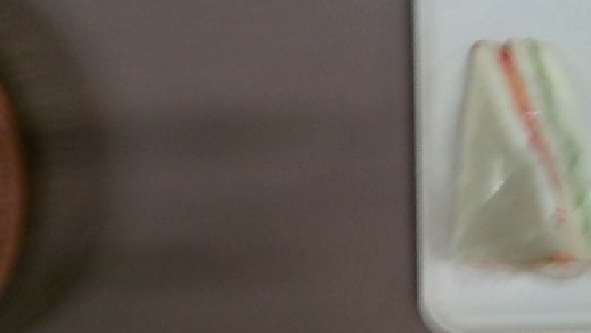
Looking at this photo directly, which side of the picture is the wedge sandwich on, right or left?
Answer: right
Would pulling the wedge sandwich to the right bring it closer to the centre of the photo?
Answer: no
